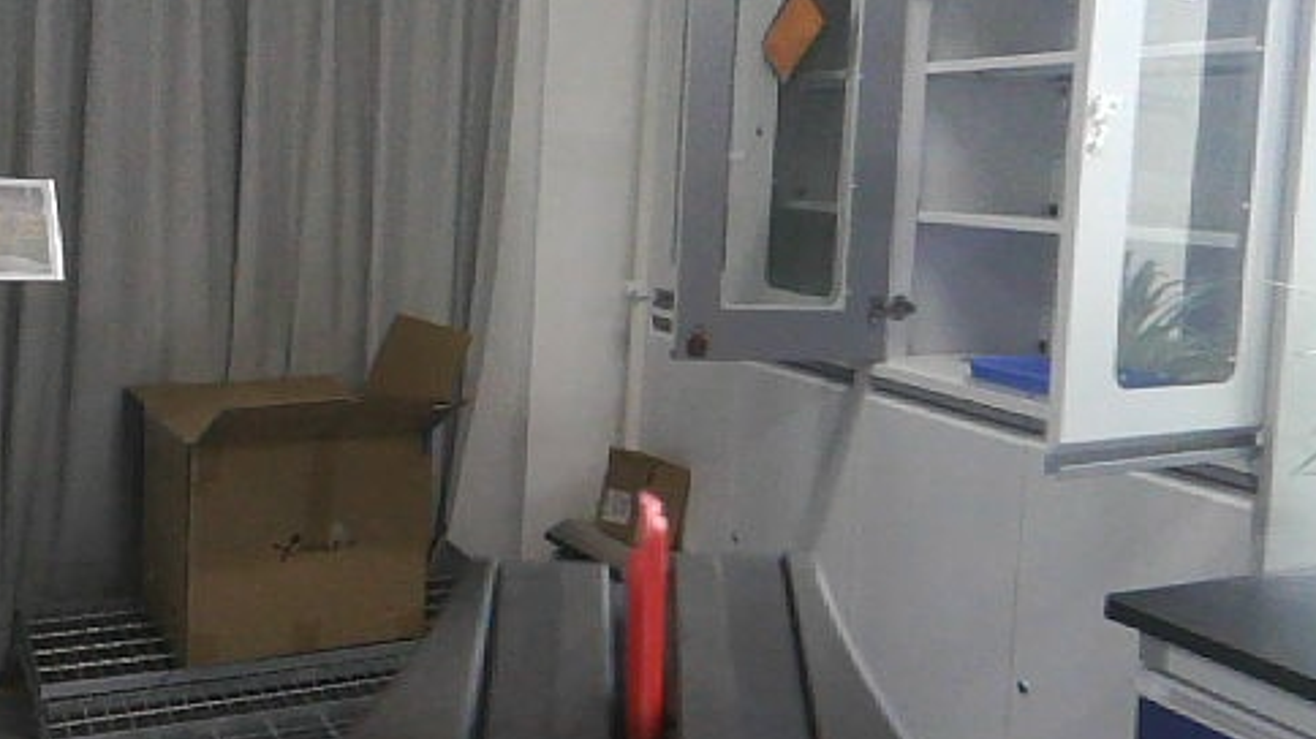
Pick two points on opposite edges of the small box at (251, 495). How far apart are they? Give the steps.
Real size ≈ 59.5 cm
Endpoints: (145, 505), (434, 479)
Size in the image = √((434 - 145)² + (505 - 479)²) = 290 px
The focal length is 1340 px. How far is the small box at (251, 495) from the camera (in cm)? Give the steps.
Distance = focal length · real size / size in the image = 1340 · 59.5 / 290 = 274.9 cm
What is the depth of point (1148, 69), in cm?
151.0
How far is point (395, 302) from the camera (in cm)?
319.1
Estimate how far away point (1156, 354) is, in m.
1.576
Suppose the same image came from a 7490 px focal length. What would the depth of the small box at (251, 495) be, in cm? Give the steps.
Distance = focal length · real size / size in the image = 7490 · 59.5 / 290 = 1536.7 cm
